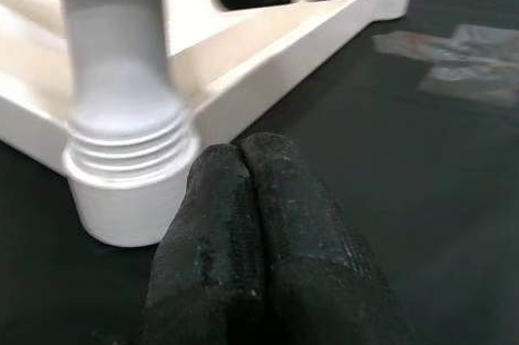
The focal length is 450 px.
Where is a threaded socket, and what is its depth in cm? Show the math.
Pixel: (127, 144)
Opposite edges: (68, 123), (186, 110)
Span in pixels = √((186 − 68)² + (123 − 110)²) = 119 px
True span ≈ 4.1 cm
Depth = focal length × true span ÷ span in pixels = 450 × 4.1 ÷ 119 = 15.5 cm
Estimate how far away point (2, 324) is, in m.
0.146
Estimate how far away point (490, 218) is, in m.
0.192
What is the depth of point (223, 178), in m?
0.076
